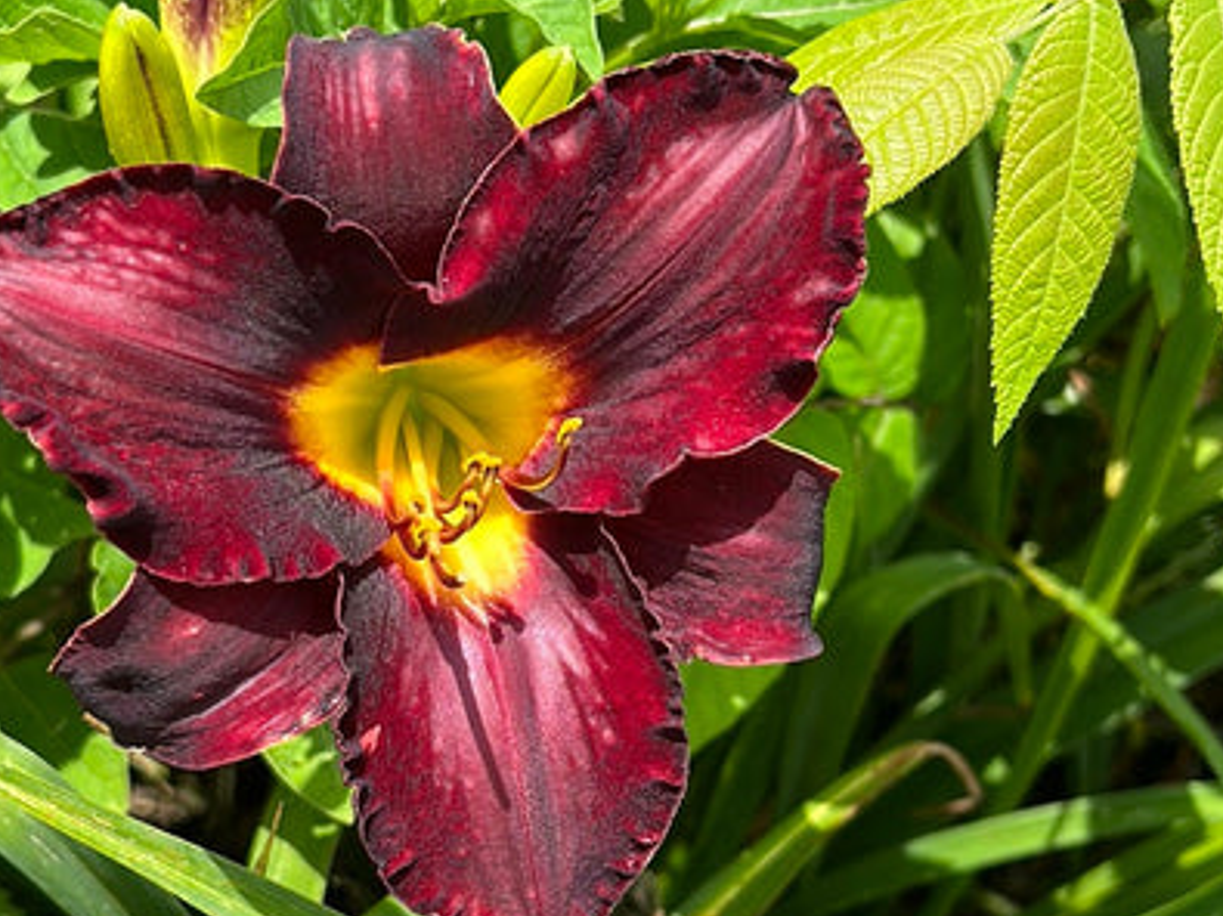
How wide does the maroon petal at (661, 264) measure?
=> 5.5 cm.
Set the gripper width for the flower center: how wide is it?
=> 4.0 cm.
